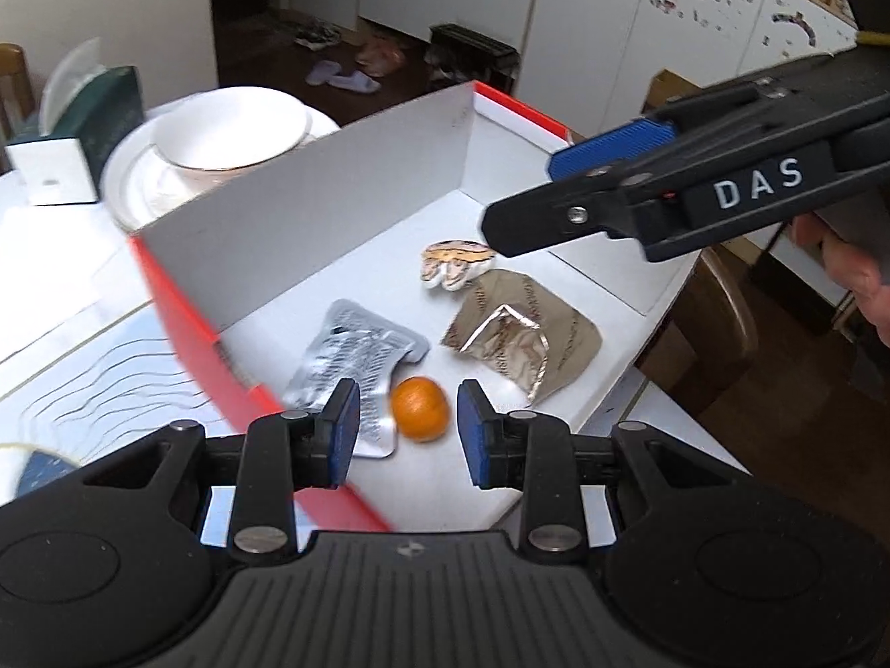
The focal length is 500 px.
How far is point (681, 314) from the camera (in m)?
0.400
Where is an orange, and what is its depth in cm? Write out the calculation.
Pixel: (419, 408)
Edge pixels: (410, 377), (431, 441)
Span in pixels = sqrt((431 - 410)^2 + (441 - 377)^2) = 67 px
Actual span ≈ 3.7 cm
Depth = focal length * actual span / span in pixels = 500 * 3.7 / 67 = 27.6 cm
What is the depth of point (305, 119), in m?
0.344
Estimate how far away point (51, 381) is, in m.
0.272
